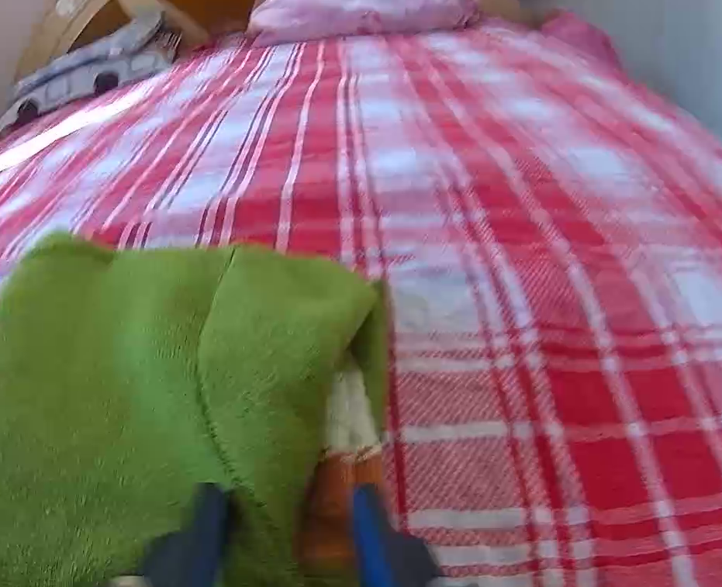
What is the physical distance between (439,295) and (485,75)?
1.676ft

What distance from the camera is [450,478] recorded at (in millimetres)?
164

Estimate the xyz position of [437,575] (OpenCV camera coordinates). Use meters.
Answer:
(0.016, 0.050, 0.075)

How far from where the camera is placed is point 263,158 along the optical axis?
17.11 inches

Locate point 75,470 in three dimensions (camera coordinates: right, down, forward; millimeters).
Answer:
(-91, 55, 125)

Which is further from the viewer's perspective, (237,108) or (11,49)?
(11,49)

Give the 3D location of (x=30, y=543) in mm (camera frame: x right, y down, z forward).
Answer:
(-97, 72, 102)

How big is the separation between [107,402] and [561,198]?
307mm

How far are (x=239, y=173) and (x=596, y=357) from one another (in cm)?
33.0

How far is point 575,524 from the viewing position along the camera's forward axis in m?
0.14

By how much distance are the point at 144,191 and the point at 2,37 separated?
5.591 feet

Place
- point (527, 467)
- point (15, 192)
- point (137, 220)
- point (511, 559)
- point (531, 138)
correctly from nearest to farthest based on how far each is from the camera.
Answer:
point (511, 559), point (527, 467), point (137, 220), point (531, 138), point (15, 192)

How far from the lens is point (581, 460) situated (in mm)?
165

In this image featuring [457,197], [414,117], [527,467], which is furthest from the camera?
[414,117]

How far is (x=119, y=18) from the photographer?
4.281 ft

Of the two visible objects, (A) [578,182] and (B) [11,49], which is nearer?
(A) [578,182]

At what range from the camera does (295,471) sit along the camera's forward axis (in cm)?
12.0

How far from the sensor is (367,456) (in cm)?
13.8

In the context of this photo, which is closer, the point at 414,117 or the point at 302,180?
the point at 302,180

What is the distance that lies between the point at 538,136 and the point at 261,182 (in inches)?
10.12

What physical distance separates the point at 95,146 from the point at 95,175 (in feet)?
0.55

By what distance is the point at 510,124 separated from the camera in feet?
1.45

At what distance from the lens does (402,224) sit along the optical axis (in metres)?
0.30
